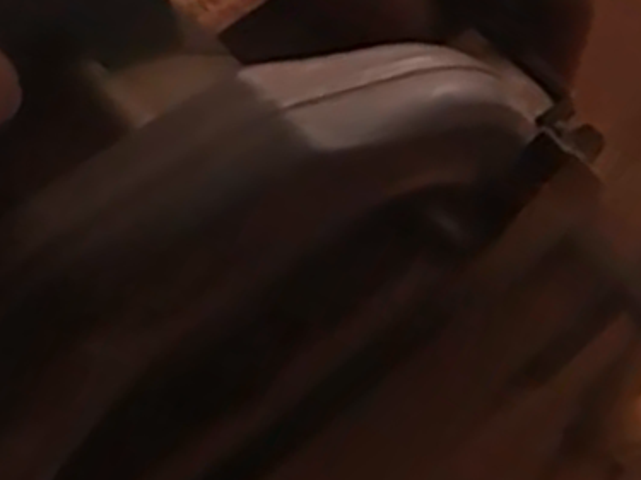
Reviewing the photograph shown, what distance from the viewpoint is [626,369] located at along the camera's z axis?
1.038 meters

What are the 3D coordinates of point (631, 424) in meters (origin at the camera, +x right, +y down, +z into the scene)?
(0.263, 0.156, 1.022)

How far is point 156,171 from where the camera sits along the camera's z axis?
0.248 metres

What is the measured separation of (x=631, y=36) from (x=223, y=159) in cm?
32.3

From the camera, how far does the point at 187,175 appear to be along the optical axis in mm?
249

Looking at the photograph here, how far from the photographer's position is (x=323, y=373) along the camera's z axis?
35.8 centimetres

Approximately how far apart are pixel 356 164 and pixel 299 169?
0.018 metres

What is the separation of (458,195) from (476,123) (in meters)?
0.023

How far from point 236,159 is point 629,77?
1.033ft

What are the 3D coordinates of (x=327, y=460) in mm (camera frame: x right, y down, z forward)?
(2, 66, 369)

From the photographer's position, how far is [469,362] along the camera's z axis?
1.226 feet

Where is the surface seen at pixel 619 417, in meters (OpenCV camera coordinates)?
(0.254, 0.151, 1.027)

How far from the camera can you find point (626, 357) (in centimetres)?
104.0

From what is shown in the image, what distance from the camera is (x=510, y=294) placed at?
1.218 ft

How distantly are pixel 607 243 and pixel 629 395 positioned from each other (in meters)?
0.686

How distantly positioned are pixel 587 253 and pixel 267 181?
0.516ft

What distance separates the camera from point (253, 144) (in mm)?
253

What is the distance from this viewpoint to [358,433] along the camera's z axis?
372 millimetres
